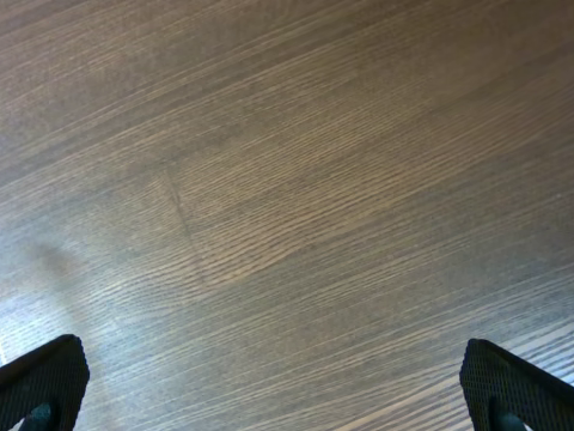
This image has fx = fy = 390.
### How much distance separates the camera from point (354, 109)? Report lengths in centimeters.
29.6 centimeters

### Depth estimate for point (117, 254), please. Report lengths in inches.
11.5 inches

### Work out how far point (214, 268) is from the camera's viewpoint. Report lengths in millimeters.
286 millimeters

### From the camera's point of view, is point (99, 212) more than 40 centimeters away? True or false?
false

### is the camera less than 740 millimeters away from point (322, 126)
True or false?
true

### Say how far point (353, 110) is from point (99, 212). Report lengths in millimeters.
212 millimeters

